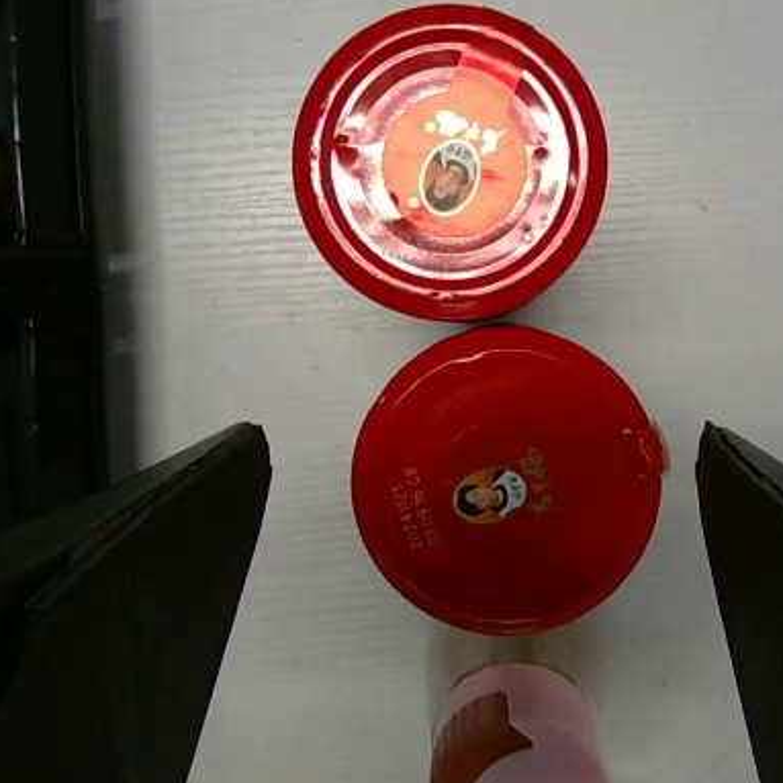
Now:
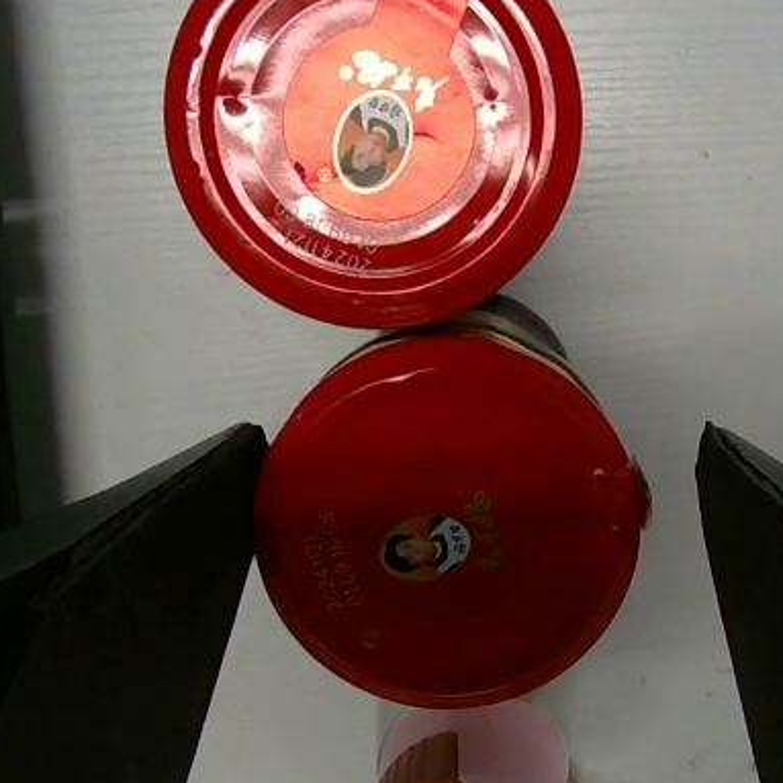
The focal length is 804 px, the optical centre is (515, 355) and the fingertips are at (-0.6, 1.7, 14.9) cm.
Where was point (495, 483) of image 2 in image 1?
[545, 441]
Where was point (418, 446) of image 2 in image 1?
[484, 412]
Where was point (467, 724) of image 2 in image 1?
[513, 685]
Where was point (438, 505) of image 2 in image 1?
[499, 460]
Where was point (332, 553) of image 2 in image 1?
[415, 500]
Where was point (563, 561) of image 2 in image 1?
[599, 505]
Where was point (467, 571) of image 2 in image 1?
[523, 514]
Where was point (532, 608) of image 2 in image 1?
[575, 545]
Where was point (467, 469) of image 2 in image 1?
[522, 430]
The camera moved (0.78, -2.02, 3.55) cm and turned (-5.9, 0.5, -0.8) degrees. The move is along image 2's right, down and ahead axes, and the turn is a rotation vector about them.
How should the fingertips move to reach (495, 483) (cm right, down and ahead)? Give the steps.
Match in image 1: (545, 441)
Lens distortion: small
Corrected for the turn = (545, 441) rotated by (5.9, -0.5, 0.8) degrees = (537, 358)
Parallax in y = 358 - 483 = -125 px
Pixels from centre = 358 - 355 = 3 px
Depth = (focal length * move down - pixels from centre * move ahead) / parallax = (804 * (-2.02) - 3 * 3.55) / (-125) = (-1624.08 - 10.65) / (-125) = -1634.73 / (-125) = 13.1 cm
Right of the camera = (x - centre x) * depth / focal length = (495 - 515) * 13.1 / 804 = -0.3 cm
Down from the camera = (y - centre y) * depth / focal length = (483 - 355) * 13.1 / 804 = 2.1 cm
Offset = (right, down, depth) - fingertips = (-0.3, 2.1, 13.1) - (-0.6, 1.7, 14.9) = (0.3, 0.4, -1.8) cm
If I closed now, would that point be between the fingertips? maybe
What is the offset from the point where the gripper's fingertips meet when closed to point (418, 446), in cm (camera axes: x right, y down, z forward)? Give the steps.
Match in image 1: (484, 412)
Lens distortion: small
Corrected for the turn = (484, 412) rotated by (5.9, -0.5, 0.8) degrees = (477, 329)
Parallax in y = 329 - 446 = -117 px
Pixels from centre = 329 - 355 = -26 px
Depth = (focal length * move down - pixels from centre * move ahead) / parallax = (804 * (-2.02) - (-26) * 3.55) / (-117) = (-1624.08 - (-92.3)) / (-117) = -1531.78 / (-117) = 13.1 cm
Right of the camera = (x - centre x) * depth / focal length = (418 - 515) * 13.1 / 804 = -1.6 cm
Down from the camera = (y - centre y) * depth / focal length = (446 - 355) * 13.1 / 804 = 1.5 cm
Offset = (right, down, depth) - fingertips = (-1.6, 1.5, 13.1) - (-0.6, 1.7, 14.9) = (-1.0, -0.2, -1.8) cm
If I closed now, would that point be between the fingertips? maybe
